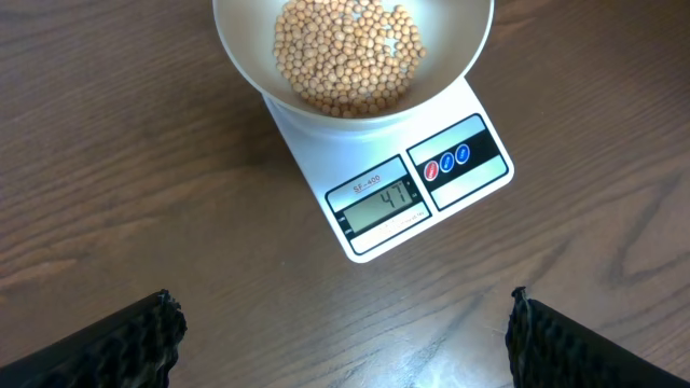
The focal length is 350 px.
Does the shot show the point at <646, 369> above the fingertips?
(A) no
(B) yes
(A)
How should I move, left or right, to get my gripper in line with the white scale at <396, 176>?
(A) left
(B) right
(B)
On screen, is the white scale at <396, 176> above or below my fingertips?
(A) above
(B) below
(A)
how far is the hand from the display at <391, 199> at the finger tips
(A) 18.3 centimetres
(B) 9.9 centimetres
(A)
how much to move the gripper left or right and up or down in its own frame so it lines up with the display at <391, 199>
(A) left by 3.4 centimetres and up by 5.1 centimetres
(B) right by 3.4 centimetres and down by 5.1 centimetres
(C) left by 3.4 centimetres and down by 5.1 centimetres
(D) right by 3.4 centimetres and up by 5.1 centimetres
(B)
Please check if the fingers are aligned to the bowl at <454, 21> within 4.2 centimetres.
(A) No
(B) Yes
(A)
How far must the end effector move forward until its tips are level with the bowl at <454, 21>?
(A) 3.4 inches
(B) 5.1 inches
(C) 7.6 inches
(C)
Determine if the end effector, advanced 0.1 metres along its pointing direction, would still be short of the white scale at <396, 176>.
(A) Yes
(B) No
(A)
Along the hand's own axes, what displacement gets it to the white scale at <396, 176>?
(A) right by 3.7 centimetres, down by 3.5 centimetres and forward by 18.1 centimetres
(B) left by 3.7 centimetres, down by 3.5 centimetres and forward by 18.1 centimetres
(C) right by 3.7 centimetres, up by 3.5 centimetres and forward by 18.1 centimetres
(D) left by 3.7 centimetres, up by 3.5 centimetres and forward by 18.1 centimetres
(A)
